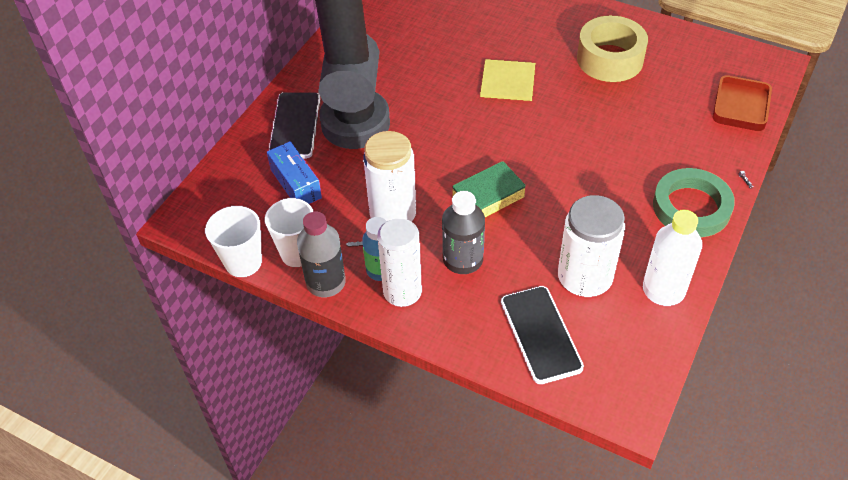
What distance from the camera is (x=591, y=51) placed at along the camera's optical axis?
59.46 inches

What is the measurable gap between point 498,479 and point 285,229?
1.007 meters

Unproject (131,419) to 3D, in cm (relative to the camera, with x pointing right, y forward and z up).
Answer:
(-69.3, 218.9, -42.5)

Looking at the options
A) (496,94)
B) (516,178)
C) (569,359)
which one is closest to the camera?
(569,359)

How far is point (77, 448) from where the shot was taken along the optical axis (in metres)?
0.943

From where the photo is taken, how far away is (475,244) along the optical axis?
1.253 metres

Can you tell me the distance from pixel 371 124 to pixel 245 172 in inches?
8.22

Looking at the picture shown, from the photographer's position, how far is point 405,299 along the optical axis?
125.2 cm

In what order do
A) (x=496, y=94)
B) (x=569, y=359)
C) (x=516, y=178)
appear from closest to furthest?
(x=569, y=359), (x=516, y=178), (x=496, y=94)

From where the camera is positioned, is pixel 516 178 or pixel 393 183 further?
pixel 516 178

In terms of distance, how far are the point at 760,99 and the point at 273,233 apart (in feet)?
2.683

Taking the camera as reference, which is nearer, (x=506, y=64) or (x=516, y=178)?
(x=516, y=178)

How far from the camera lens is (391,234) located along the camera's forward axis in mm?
1176

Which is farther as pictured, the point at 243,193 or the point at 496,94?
the point at 496,94

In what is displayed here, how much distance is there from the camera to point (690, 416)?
2158 mm

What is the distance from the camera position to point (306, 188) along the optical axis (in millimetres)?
1359

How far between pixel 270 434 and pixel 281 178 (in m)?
0.907

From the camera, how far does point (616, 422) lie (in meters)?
1.154

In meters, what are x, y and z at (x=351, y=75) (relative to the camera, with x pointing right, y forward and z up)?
(-0.105, 1.341, 0.239)

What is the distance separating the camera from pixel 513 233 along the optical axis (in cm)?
134.3

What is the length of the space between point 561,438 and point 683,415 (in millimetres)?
295

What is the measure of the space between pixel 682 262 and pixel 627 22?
542 millimetres

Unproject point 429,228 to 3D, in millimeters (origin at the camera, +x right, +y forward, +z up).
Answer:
(8, 1353, 17)
